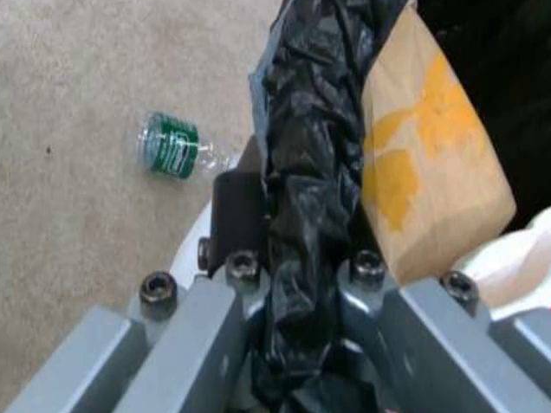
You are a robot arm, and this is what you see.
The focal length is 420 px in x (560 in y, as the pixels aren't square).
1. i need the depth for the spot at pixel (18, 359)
About 405 mm
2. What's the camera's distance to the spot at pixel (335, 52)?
About 100 mm
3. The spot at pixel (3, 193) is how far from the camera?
About 450 mm
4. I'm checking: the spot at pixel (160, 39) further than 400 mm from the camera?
Yes
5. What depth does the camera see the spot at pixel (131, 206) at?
About 528 mm
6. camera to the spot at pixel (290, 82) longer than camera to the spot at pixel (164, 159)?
No
